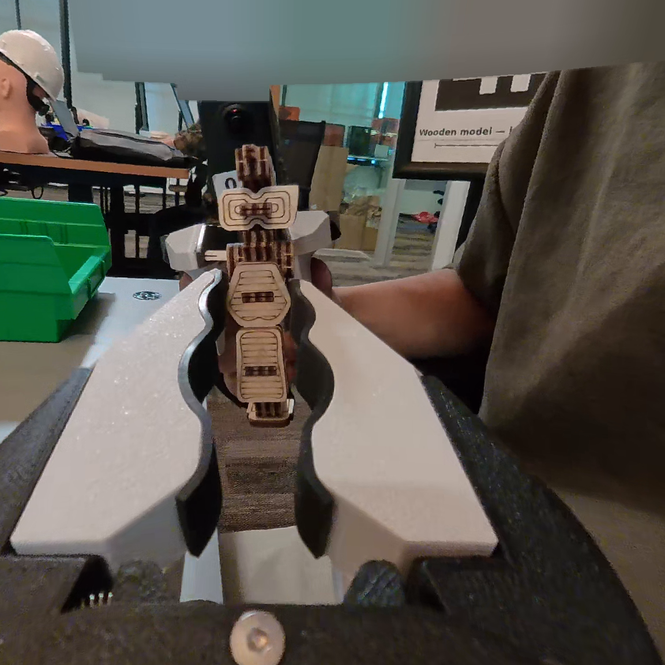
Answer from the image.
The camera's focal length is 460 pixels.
**Question:** Does pixel (497, 566) lie beyond 4 centimetres of the camera? Reply YES or NO.
**Answer:** YES.

**Question:** How far is pixel (254, 293) beyond pixel (132, 420) as seen from the camera? In centimeters, please.
**Answer:** Roughly 5.5 centimetres.

**Question:** If I'm looking through this camera, how far away is pixel (555, 111)? In centimeters, please.
**Answer:** Roughly 27.4 centimetres.

**Question:** How far apart, point to point, are pixel (497, 566) and pixel (472, 142)? In centimeters, please.
**Answer:** Roughly 67.4 centimetres.

